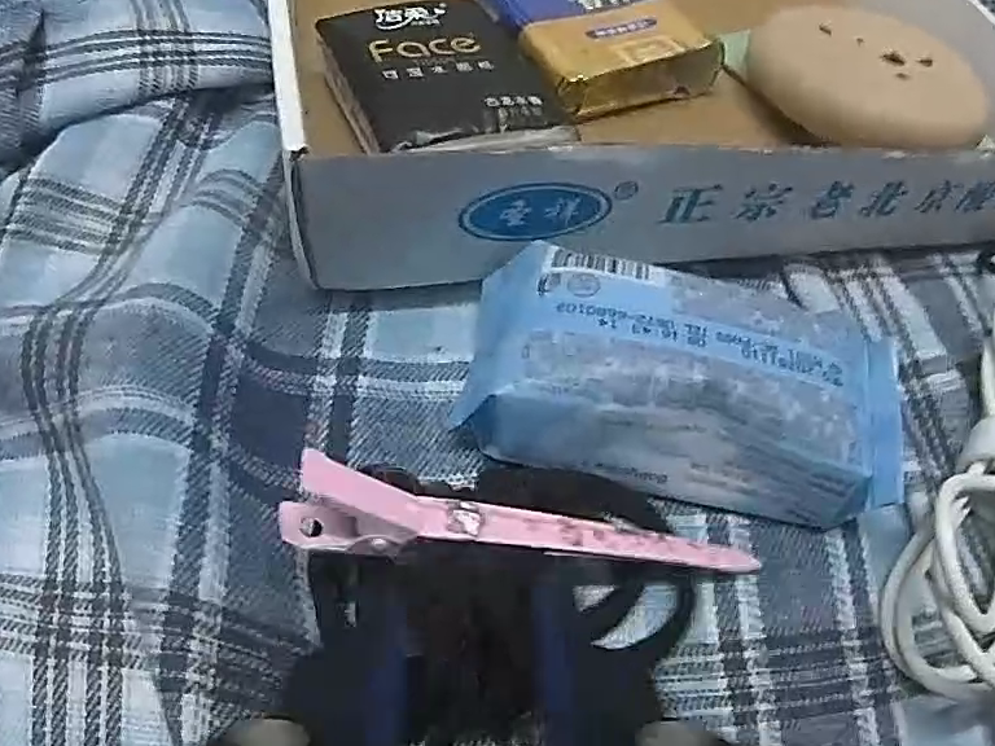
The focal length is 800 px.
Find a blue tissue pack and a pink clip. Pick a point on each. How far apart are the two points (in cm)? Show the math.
Blue tissue pack: at (666, 381), depth ≈ 13.5 cm
Pink clip: at (350, 516), depth ≈ 12.2 cm
Offset in the image plane ≈ 5.7 cm
Depth offset = 13.5 − 12.2 = 1.3 cm
Total distance = √(offset in the image plane² + depth offset²) = √(5.7² + 1.3²) = 5.8 cm
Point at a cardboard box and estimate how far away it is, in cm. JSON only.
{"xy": [702, 176], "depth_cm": 15.8}
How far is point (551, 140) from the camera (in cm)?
18.3
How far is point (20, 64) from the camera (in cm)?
17.4
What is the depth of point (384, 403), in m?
0.16
